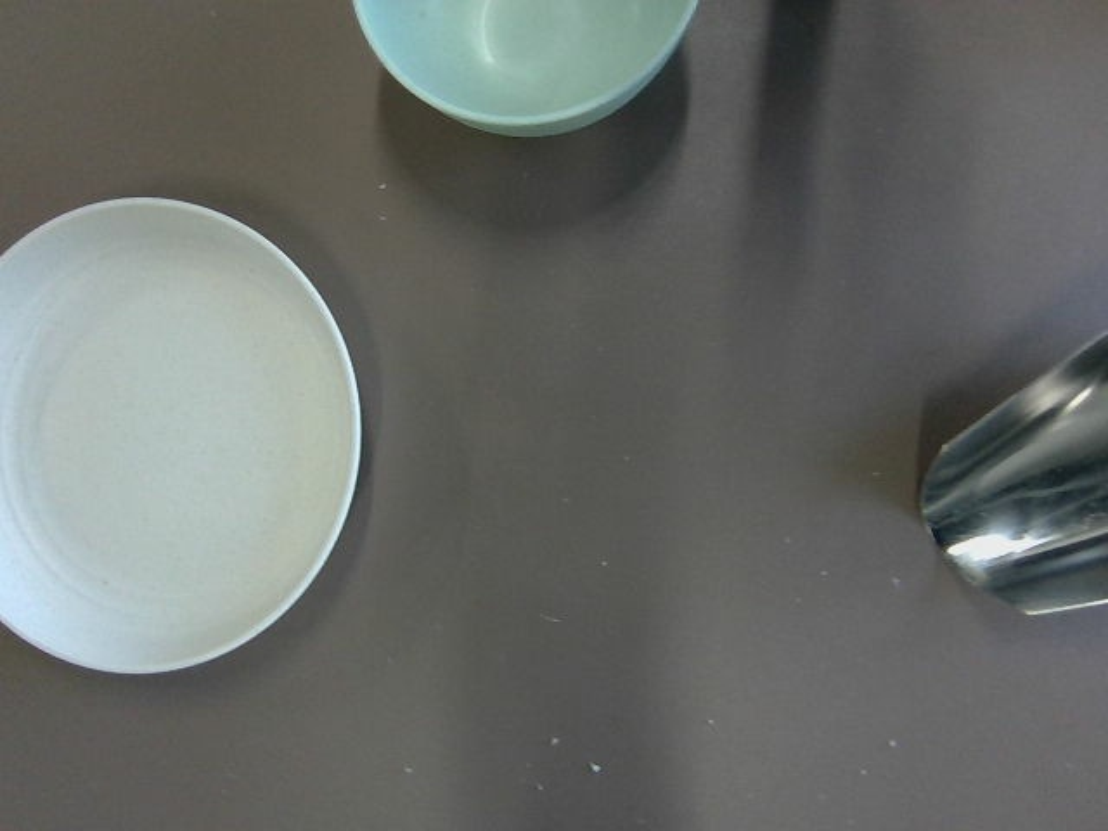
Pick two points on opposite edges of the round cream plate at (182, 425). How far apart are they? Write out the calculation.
Real size: about 19.8 cm
Edges: (180, 203), (180, 667)
Size in pixels = 667 - 203 = 464 px
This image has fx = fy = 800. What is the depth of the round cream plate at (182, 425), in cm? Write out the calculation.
Distance = focal length * real size / size in pixels = 800 * 19.8 / 464 = 34.1 cm
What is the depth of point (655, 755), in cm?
32.9
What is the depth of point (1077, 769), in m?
0.308
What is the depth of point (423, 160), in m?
0.354
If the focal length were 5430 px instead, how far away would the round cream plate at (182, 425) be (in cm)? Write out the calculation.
Distance = focal length * real size / size in pixels = 5430 * 19.8 / 464 = 231.7 cm
